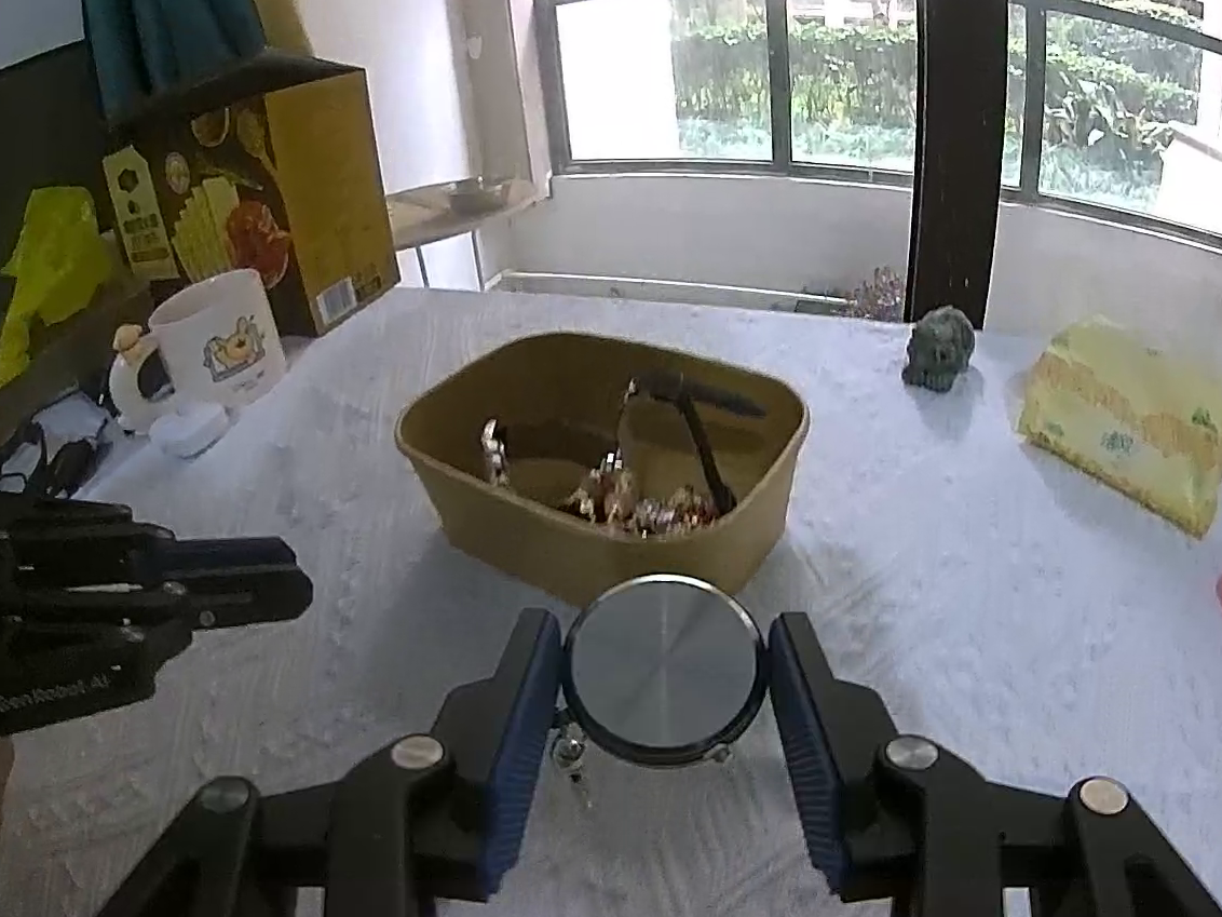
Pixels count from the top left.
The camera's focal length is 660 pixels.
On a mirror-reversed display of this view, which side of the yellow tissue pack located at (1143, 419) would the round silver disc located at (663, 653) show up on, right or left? Right
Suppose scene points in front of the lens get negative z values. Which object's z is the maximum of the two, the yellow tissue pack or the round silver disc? The round silver disc
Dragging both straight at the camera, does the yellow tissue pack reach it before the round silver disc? No
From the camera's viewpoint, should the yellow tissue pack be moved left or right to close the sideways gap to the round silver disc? Left
